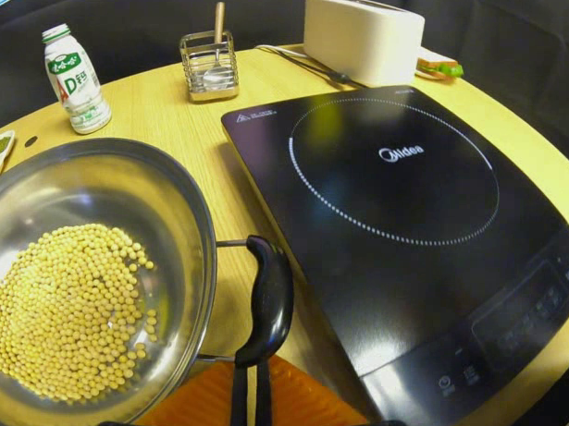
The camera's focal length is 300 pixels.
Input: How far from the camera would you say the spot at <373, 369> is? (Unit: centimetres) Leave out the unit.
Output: 13.9
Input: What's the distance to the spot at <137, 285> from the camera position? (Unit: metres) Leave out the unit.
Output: 0.205
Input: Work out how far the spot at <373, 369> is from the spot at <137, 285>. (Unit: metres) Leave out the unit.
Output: 0.182
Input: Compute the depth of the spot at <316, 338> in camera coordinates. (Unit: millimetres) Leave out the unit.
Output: 190
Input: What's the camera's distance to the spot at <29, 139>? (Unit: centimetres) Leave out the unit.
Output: 36.8
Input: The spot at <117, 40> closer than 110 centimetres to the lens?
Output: yes
